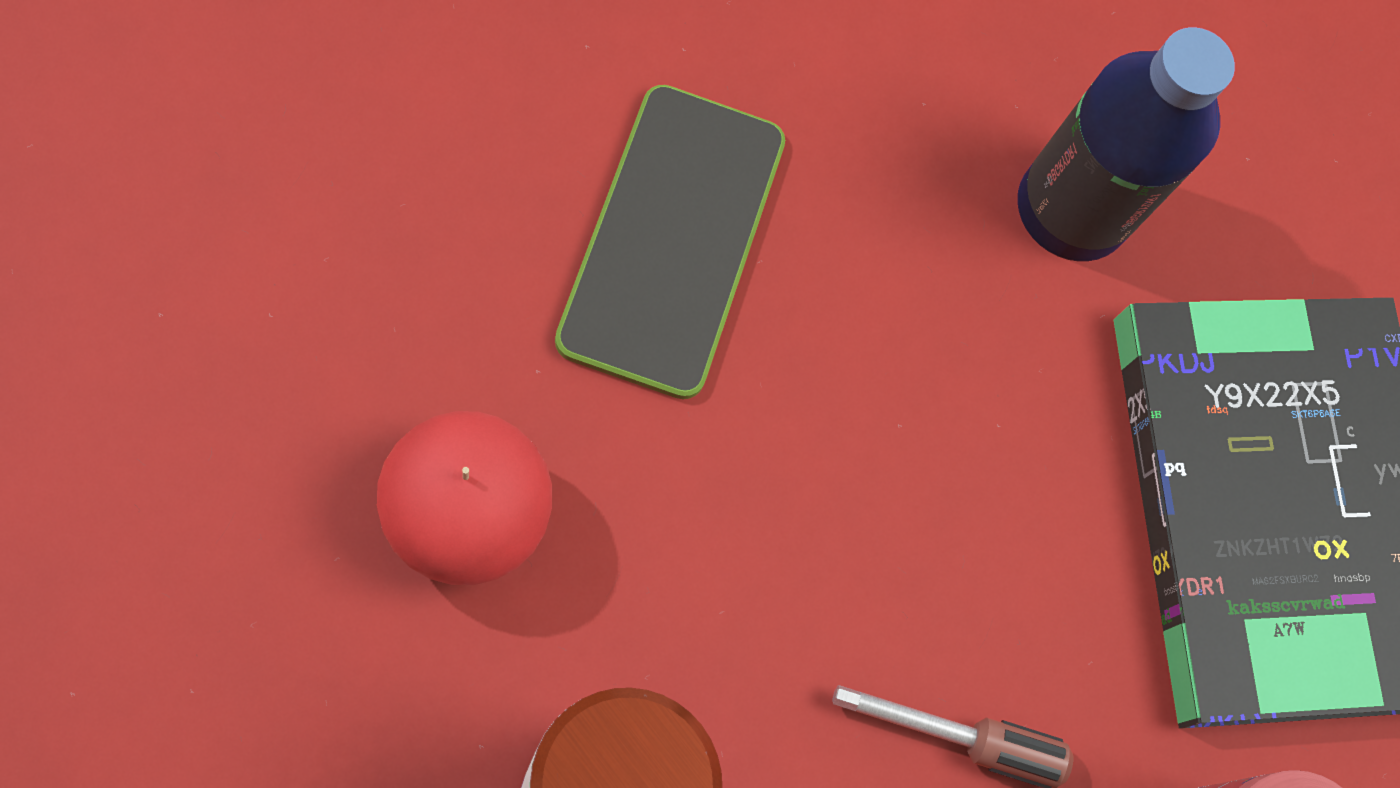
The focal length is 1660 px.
### In this image, which is closer: the book located at [1271, 502] or the surface at [681, 753]?
the surface at [681, 753]

### What's the z-distance of the phone located at [671, 242] from the camera? Write numbers in words.
seventy-five centimetres

### I want to know how far the surface at [681, 753] is from the phone located at [671, 242]. Write numbers in words.
twenty-six centimetres

### how far is it the screwdriver located at [981, 740] to the bottle located at [1126, 146]
Write numbers in words.
twenty-five centimetres

